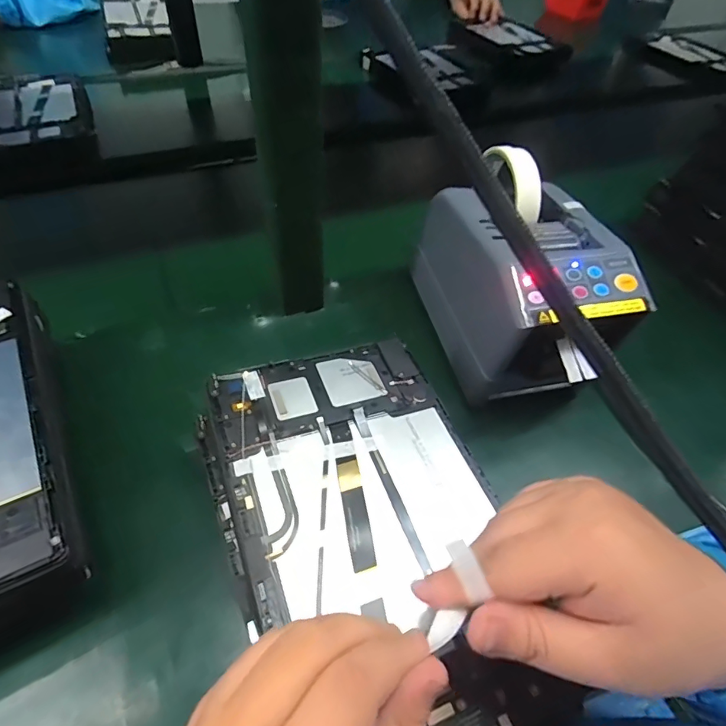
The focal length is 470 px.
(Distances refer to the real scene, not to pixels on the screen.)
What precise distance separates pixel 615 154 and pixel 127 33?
3.988ft

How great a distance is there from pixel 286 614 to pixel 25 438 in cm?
19.2

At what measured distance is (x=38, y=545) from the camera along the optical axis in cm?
24.5

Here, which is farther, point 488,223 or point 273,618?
point 488,223

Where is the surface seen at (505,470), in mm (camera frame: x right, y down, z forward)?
(121, 91, 395)

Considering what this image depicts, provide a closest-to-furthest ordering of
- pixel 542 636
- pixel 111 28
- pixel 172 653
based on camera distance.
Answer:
pixel 542 636 → pixel 172 653 → pixel 111 28

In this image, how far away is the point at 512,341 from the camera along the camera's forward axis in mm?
323

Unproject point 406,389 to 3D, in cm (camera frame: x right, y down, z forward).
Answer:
(3.0, 1.8, 32.8)

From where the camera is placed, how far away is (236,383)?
0.305m

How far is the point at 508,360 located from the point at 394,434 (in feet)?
0.337

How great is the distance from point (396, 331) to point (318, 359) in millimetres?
139

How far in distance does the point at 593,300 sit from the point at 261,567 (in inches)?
10.59

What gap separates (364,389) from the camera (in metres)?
0.324

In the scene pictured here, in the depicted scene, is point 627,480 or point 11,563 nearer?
point 11,563

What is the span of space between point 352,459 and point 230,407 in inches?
3.33

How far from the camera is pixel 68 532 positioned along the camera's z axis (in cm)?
25.8

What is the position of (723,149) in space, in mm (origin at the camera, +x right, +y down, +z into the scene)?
(369, -218, 477)

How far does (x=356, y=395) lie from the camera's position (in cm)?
32.0

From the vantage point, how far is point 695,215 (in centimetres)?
51.2

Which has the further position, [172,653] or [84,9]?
[84,9]

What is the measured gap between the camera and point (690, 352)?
474mm

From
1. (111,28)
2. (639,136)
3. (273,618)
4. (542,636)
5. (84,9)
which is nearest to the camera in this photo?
(542,636)

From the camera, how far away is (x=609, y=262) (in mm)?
333
